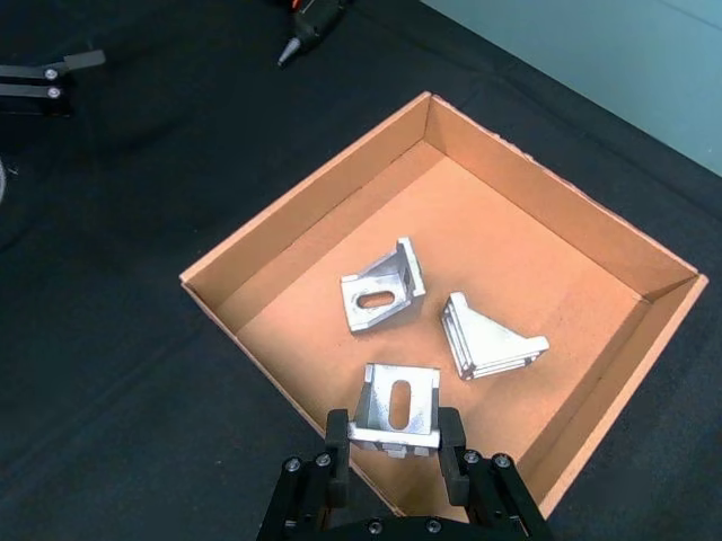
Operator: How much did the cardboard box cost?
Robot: I can't tell the box's price from a photo.
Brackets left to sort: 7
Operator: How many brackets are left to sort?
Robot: 7 brackets
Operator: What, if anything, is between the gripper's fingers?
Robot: A silver metal bracket
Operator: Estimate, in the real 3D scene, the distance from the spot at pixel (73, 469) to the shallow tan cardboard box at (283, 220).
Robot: 168 mm
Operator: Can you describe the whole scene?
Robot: An open, shallow tan cardboard box sits on a black cloth-like surface with three silver metal brackets in view, one of them between the black fingers of a gripper at the bottom edge. Parts of other dark objects show at the top and left edges, and a pale blue-green surface fills the top right corner.
